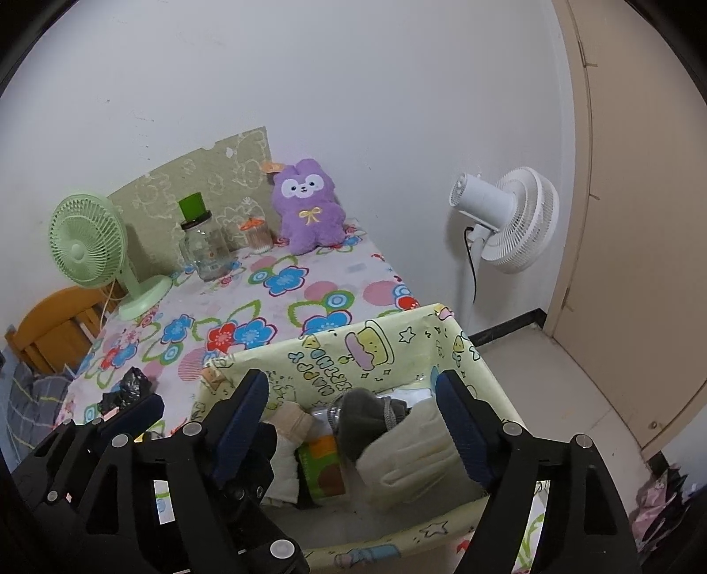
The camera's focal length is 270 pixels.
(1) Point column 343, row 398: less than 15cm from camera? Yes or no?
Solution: no
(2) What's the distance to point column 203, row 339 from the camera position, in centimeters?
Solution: 37.1cm
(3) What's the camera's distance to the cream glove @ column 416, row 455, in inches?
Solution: 5.5in
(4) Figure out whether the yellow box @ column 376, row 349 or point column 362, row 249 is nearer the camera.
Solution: the yellow box @ column 376, row 349
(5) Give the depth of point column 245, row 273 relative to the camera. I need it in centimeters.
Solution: 52.6cm
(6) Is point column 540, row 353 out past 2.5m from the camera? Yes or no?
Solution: no
